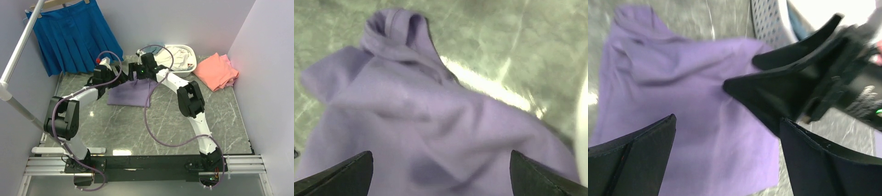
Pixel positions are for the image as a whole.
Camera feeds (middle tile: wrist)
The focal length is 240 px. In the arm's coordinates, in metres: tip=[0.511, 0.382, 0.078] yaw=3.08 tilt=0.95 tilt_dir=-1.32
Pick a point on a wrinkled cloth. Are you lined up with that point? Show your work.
Wrinkled cloth: at (450, 184)
Going straight down, the gripper lands at: (454, 154)
Offset right in the picture ~ -0.011 m
Offset up in the picture ~ -0.027 m
Picture right, in the arm's axes = (cos(yaw), sin(yaw)) = (cos(3.08), sin(3.08)) = (-0.998, 0.062)
Picture up, in the arm's axes = (-sin(yaw), cos(yaw)) = (-0.062, -0.998)
Move = offset right * picture right + offset up * picture up = -0.011 * (-0.998, 0.062) + (-0.027) * (-0.062, -0.998) = (0.013, 0.026) m
Goal = tip + move = (0.511, 0.382) + (0.013, 0.026) = (0.524, 0.408) m
Distance to move = sqrt(0.013**2 + 0.026**2) = 0.029 m
Lined up (within 0.02 m)? 0.029 >= 0.02, so no
